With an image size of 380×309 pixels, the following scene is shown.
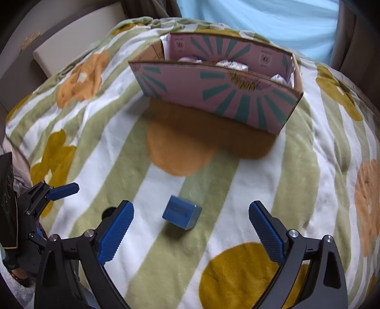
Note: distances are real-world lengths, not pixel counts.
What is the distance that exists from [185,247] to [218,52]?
1.353 ft

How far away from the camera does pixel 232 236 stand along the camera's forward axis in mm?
175

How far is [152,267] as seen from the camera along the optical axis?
16.4 cm

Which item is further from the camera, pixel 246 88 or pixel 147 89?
pixel 147 89

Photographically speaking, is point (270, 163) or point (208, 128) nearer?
point (270, 163)

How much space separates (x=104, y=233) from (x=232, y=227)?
6.45 inches

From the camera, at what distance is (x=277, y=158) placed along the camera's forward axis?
203 mm

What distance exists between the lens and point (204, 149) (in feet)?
0.771

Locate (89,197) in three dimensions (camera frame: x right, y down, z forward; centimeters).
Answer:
(-18.9, 6.6, 22.1)

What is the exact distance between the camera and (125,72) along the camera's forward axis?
1.194ft

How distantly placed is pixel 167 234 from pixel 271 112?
24.2 cm

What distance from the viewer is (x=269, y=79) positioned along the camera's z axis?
0.152m

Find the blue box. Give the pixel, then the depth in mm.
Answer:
(182, 212), 179 mm

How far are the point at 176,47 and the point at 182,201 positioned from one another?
0.386 meters

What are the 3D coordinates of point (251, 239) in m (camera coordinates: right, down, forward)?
(0.083, 0.104, 0.163)

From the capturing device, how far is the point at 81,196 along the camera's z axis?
0.219 m

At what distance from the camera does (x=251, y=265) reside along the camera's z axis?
14.8 centimetres

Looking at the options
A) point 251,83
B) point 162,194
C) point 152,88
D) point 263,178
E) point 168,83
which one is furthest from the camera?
point 152,88
